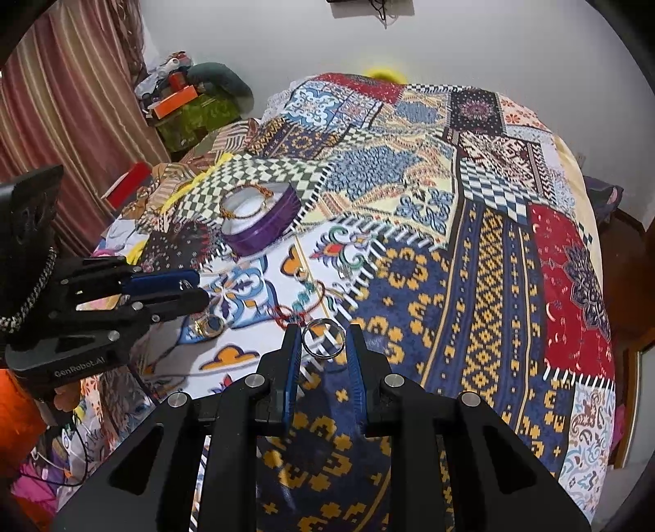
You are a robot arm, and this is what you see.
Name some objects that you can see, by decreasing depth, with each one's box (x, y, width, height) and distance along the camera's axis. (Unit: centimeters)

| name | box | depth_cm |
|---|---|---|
| orange box | [153, 86, 45, 33] | 106.2 |
| red box | [102, 162, 49, 48] | 92.5 |
| purple round box | [221, 183, 80, 74] | 26.5 |
| patchwork bedspread | [78, 74, 536, 458] | 21.0 |
| red beaded bracelet | [269, 281, 57, 49] | 17.4 |

